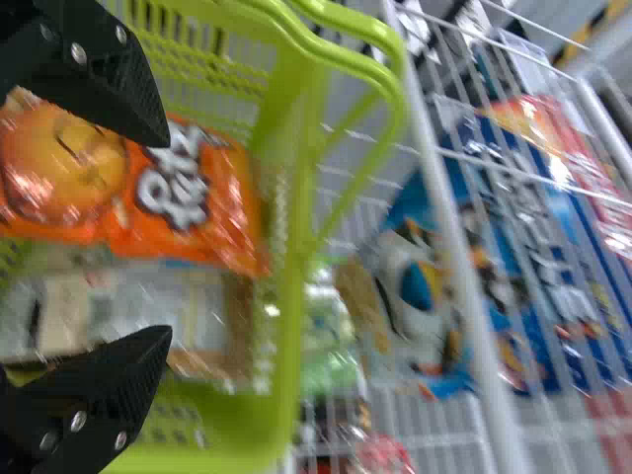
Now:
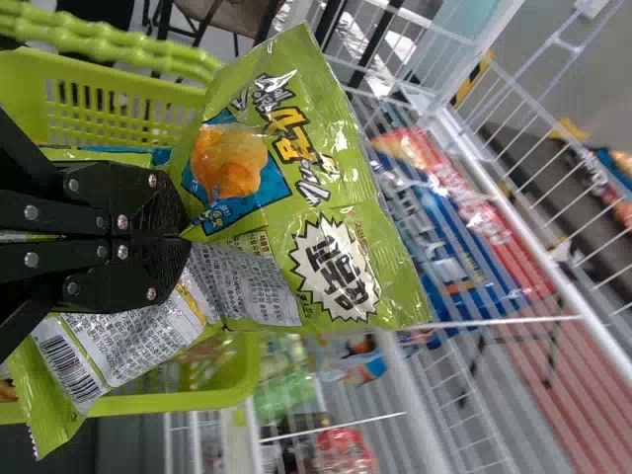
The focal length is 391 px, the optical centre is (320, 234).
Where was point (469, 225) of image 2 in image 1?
[609, 246]
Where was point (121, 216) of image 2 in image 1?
moved
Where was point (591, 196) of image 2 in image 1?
out of view
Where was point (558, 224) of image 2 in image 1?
out of view
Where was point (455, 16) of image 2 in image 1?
out of view
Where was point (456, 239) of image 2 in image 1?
[587, 263]
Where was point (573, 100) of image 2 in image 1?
out of view
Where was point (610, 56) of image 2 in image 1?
out of view
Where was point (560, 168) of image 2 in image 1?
out of view
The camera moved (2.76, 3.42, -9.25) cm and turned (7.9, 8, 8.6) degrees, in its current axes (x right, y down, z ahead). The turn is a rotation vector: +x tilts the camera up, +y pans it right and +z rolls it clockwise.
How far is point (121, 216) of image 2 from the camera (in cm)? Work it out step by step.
Match in image 1: it moved, so can't triangulate
Depth by eye ~ 12.8 cm
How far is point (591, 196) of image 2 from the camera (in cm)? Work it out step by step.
Match in image 1: out of view, so can't triangulate
Depth by eye ~ 122.5 cm
